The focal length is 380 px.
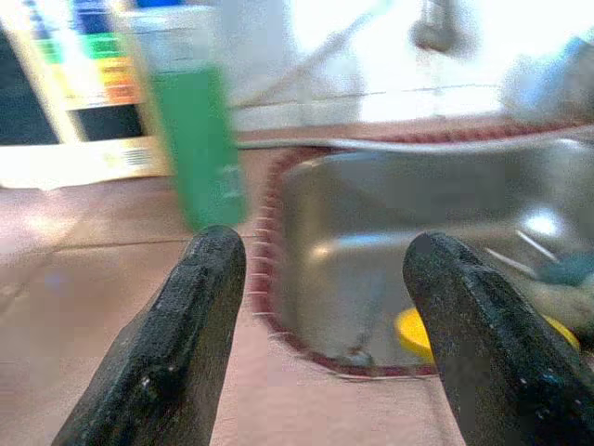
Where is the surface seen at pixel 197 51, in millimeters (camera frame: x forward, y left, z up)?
(261, 72, 119)

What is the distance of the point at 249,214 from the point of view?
354 millimetres

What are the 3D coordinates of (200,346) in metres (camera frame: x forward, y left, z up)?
(0.065, 0.017, -0.022)

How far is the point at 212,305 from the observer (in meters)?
0.07

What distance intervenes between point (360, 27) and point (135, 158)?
0.32 metres

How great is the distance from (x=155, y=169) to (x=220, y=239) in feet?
1.06

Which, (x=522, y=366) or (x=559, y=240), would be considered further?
(x=559, y=240)

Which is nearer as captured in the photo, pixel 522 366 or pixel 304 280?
pixel 522 366

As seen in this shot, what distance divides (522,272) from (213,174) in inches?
16.15

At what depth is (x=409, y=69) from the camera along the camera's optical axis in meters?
0.50

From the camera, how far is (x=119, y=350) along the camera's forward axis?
6.0 centimetres

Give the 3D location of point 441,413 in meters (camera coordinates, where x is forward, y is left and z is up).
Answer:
(0.183, -0.069, -0.094)

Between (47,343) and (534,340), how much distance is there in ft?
0.90

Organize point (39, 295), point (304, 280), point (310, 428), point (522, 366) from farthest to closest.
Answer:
point (304, 280)
point (39, 295)
point (310, 428)
point (522, 366)

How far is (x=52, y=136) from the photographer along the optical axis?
363mm

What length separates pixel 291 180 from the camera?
44.0cm

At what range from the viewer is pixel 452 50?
49.3 centimetres

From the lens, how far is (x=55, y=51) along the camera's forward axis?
0.32 m

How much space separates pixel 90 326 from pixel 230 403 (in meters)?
0.12

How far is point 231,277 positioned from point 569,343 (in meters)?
0.07

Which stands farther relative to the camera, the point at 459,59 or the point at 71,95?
the point at 459,59

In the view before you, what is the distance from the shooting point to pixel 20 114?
0.35m

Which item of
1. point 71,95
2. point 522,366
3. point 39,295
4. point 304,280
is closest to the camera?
point 522,366
